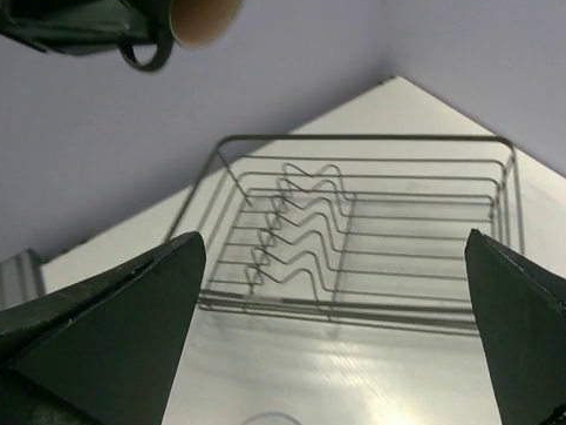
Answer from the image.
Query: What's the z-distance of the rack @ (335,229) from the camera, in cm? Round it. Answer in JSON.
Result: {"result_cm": 66}
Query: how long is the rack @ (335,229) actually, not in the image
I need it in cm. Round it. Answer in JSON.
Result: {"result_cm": 52}
